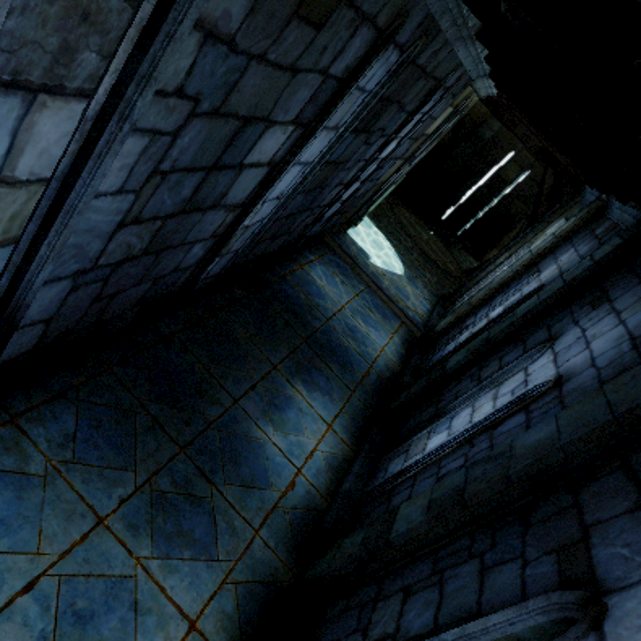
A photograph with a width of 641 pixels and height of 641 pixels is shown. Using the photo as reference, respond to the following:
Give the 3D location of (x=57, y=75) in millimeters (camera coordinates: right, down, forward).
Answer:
(-1045, -965, 2018)

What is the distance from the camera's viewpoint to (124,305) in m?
4.79

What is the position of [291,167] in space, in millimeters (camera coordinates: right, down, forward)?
(-327, -1551, 5464)

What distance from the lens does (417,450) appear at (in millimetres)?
5949

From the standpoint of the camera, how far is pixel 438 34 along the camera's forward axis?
5.83 meters

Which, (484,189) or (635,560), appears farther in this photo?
(484,189)

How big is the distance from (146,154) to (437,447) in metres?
4.06

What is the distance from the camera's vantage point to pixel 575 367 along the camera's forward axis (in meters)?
4.79

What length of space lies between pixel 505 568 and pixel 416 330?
8464 millimetres

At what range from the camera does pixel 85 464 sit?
12.9 ft

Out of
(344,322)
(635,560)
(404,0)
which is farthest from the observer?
(344,322)

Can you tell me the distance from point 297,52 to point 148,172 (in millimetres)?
1293

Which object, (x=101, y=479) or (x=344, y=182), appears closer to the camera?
(x=101, y=479)

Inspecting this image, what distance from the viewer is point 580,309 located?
602cm

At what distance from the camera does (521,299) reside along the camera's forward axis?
27.8 feet

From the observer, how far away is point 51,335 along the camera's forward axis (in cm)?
397

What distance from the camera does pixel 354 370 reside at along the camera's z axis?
27.3 feet

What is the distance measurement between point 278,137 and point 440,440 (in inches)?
137

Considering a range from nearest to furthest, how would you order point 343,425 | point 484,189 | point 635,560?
point 635,560
point 343,425
point 484,189

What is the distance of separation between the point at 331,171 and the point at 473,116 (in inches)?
611

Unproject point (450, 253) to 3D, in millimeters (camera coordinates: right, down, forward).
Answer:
(4546, -2311, 19531)

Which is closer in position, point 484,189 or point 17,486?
point 17,486

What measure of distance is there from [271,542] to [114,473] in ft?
5.48
